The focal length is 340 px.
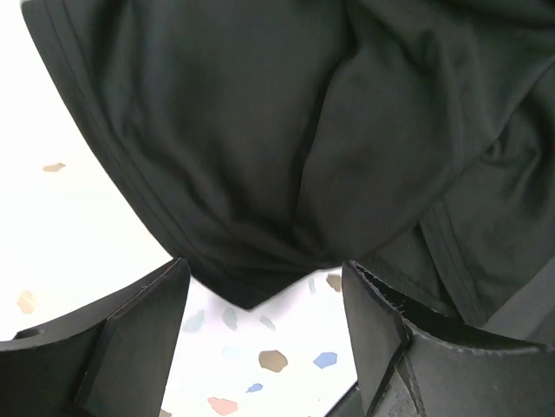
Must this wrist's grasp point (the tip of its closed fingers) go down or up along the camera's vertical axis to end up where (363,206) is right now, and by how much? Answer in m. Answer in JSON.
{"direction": "up", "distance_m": 0.027}

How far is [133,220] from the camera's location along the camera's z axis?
0.598 feet

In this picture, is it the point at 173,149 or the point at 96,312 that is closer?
the point at 96,312

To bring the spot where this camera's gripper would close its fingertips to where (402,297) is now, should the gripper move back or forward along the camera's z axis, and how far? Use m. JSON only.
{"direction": "back", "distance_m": 0.048}

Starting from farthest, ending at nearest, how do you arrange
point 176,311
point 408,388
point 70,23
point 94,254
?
point 94,254, point 70,23, point 176,311, point 408,388

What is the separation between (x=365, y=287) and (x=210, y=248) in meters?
0.095

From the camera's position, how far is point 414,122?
0.169 meters

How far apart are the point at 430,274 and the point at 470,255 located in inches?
0.99

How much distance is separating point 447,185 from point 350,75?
0.244ft

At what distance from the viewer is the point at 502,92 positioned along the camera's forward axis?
170mm

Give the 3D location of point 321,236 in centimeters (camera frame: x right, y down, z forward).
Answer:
(2.0, 1.3, 17.7)

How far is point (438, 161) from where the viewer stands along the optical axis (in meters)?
0.168

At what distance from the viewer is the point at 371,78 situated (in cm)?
16.7

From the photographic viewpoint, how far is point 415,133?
6.70 inches

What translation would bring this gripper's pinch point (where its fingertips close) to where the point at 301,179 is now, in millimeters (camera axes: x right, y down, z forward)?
(18, -41, 30)

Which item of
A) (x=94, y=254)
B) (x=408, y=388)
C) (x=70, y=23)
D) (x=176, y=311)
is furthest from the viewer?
(x=94, y=254)

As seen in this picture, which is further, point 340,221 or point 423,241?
point 423,241

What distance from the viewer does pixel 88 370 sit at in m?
0.070

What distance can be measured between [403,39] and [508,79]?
60mm

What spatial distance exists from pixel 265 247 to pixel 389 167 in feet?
0.250

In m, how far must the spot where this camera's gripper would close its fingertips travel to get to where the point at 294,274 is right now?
0.040

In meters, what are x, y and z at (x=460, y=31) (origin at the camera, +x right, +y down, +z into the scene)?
(0.082, -0.083, 0.155)

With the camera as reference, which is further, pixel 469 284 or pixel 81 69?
pixel 469 284

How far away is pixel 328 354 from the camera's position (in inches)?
8.04

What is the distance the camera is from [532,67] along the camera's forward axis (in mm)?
168

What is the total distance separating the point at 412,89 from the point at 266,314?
14.4 centimetres

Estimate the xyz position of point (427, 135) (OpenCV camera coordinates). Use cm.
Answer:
(7.3, -3.8, 16.9)
